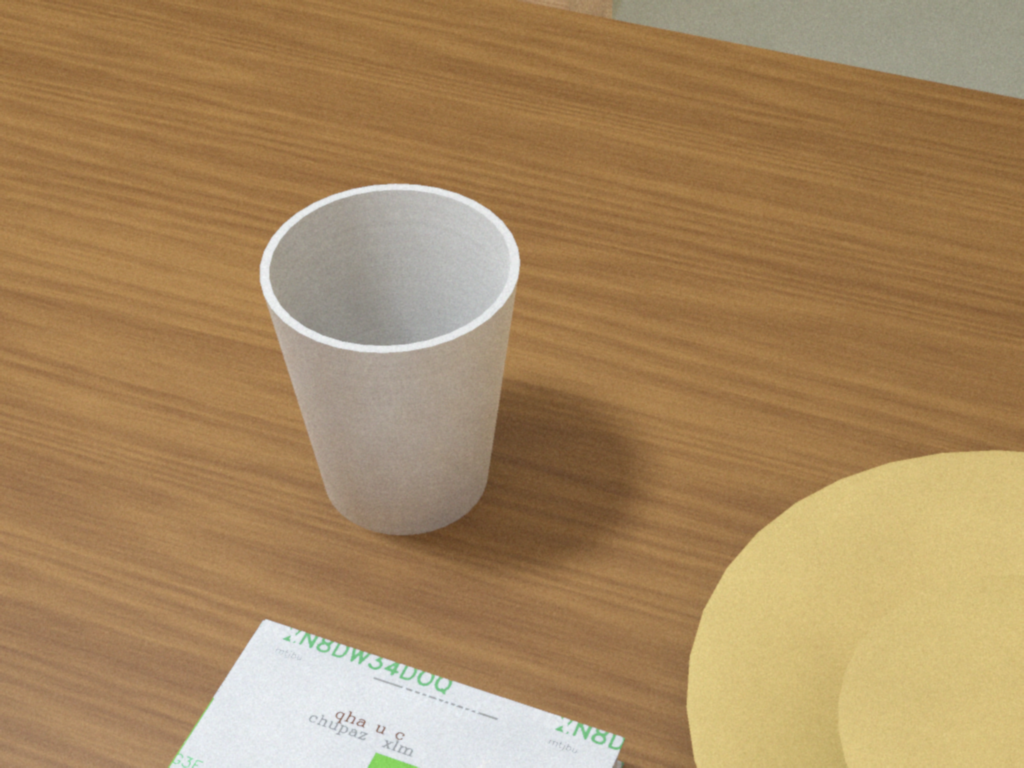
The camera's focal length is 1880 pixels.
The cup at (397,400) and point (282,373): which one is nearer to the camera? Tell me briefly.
The nearer one is the cup at (397,400).

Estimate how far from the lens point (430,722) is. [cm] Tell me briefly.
It's about 61 centimetres away.

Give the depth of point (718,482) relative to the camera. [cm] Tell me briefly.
I'd estimate 70 centimetres.

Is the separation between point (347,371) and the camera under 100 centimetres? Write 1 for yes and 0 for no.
1

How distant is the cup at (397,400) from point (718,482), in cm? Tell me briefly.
About 14 centimetres apart.

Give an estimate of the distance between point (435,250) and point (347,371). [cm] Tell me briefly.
Approximately 8 centimetres.

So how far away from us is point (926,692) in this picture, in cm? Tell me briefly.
Approximately 63 centimetres.

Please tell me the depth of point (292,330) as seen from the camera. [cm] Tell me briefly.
Looks like 62 centimetres.

